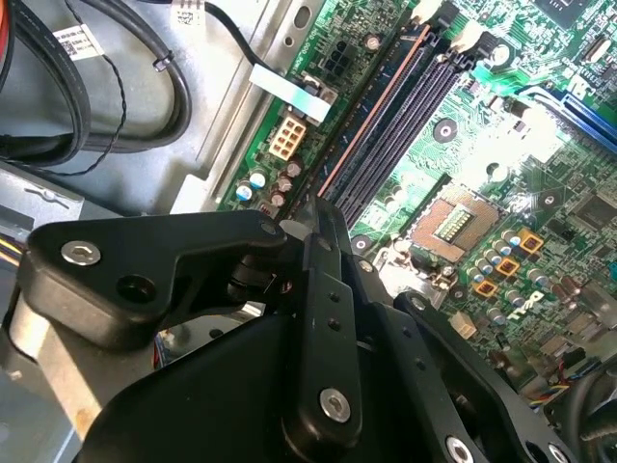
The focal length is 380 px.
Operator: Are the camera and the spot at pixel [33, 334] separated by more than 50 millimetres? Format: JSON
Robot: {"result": true}
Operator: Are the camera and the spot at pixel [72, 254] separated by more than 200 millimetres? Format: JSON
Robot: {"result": false}
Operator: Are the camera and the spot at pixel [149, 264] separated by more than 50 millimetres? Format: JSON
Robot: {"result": true}
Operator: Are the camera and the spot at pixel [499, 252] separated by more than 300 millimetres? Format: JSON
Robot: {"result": false}
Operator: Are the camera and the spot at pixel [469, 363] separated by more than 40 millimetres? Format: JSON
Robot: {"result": true}
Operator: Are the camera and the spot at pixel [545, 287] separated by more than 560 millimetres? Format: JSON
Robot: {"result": false}
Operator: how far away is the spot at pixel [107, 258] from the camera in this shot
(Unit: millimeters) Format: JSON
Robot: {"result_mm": 71}
